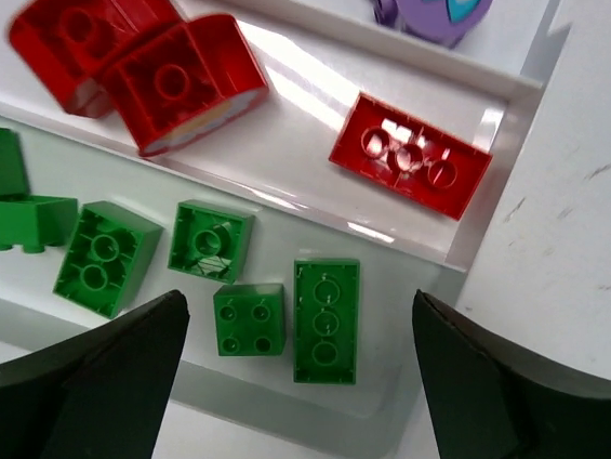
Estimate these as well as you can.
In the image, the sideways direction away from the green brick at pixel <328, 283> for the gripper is left.
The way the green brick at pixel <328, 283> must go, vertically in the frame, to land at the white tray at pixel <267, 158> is up.
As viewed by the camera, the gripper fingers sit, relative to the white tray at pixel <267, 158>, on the right.
